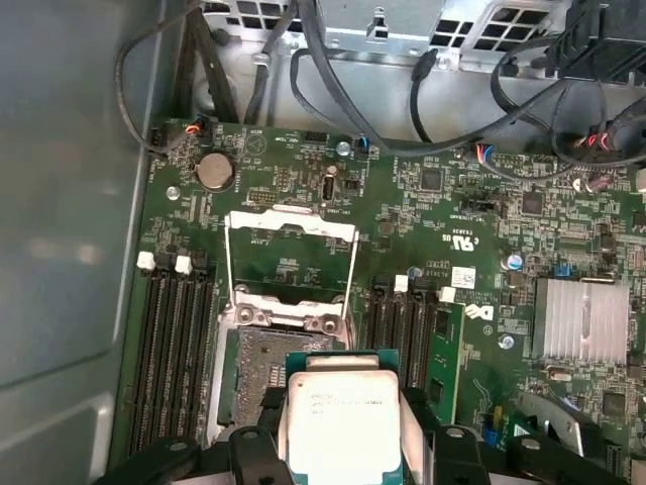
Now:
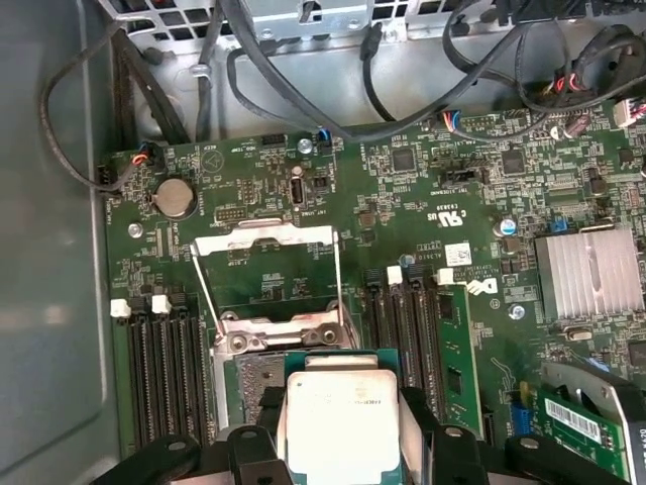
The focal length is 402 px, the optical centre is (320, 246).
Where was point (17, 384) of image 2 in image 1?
[50, 306]
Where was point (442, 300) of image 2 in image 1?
[440, 316]
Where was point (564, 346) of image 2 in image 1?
[544, 382]
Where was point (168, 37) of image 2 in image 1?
[238, 23]
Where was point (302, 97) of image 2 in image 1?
[352, 105]
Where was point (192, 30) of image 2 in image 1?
[262, 21]
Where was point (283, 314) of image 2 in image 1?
[291, 298]
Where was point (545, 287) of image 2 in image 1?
[537, 325]
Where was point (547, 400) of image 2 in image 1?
[517, 426]
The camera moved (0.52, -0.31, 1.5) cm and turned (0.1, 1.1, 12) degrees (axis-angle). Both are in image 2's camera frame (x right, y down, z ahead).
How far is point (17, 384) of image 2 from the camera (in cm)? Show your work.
Same point in image 1: (50, 306)
Lens distortion: small
Without the rotation = (50, 306) rotated by (-0.1, -1.1, -12) degrees = (57, 364)
Disparity in x = 57 - 17 = 40 px
Pixels from centre = 57 - 320 = -263 px
Depth = (focal length × move right - pixels from centre × move ahead) / disparity = (402 × 0.52 - (-263) × 1.5) / 40 = (209.04 - (-394.5)) / 40 = 603.54 / 40 = 15.1 cm
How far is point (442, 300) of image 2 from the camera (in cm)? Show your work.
Same point in image 1: (440, 316)
Lens distortion: small
Without the rotation = (440, 316) rotated by (-0.1, -1.1, -12) degrees = (444, 291)
Disparity in y = 291 - 300 = -9 px, too small to triangulate
Depth ≈ 19.3 cm
